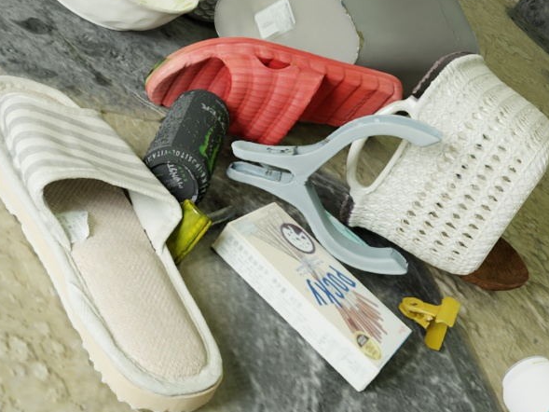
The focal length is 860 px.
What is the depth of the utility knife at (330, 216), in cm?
76.5
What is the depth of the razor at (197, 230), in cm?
62.6
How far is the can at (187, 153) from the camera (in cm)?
66.9
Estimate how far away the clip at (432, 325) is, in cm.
72.4
